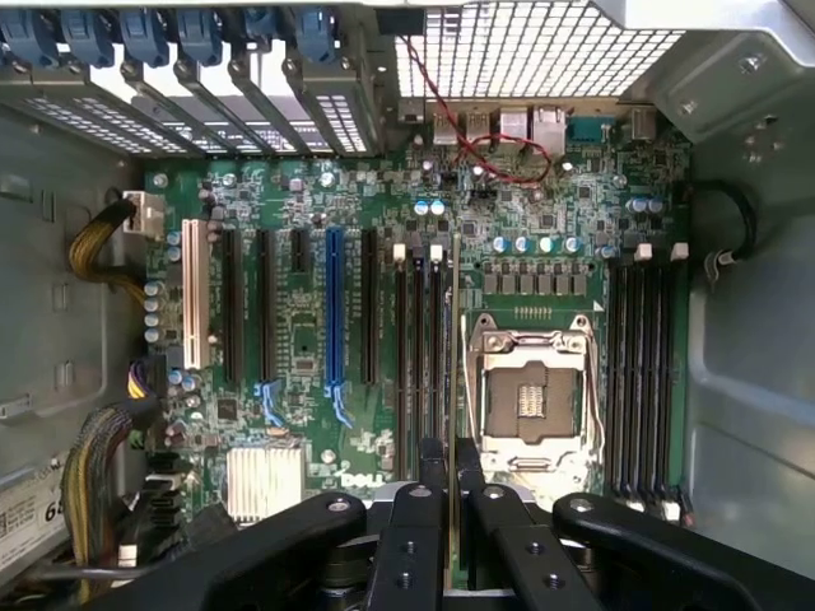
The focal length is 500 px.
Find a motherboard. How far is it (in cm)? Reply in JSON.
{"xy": [306, 344], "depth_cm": 30.0}
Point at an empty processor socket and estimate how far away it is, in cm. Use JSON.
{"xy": [529, 395], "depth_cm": 29.5}
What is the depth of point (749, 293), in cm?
24.2
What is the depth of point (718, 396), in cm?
26.5
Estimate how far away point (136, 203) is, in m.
0.272
